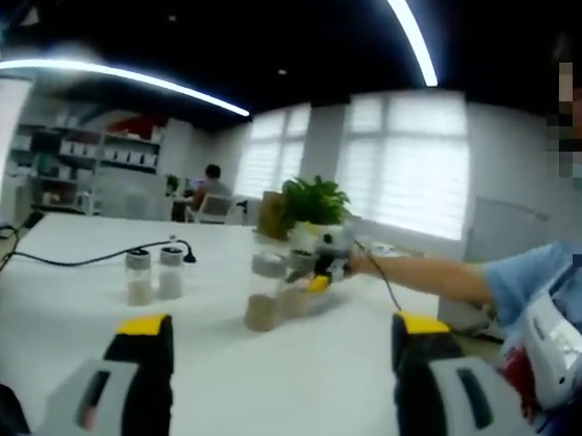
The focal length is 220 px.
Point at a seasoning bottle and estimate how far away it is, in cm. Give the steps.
Position in the image: (269, 266)
Endpoints: (250, 290), (277, 293)
Apparent span = sqrt((277 - 250)**2 + (293 - 290)**2) = 27 px
True span ~ 4.2 cm
Depth = focal length * true span / apparent span = 220 * 4.2 / 27 = 34.2 cm
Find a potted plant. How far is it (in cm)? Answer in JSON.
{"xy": [313, 205], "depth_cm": 105.4}
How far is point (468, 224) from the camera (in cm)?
169.1
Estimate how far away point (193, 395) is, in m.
0.159
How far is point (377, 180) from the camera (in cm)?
247.9
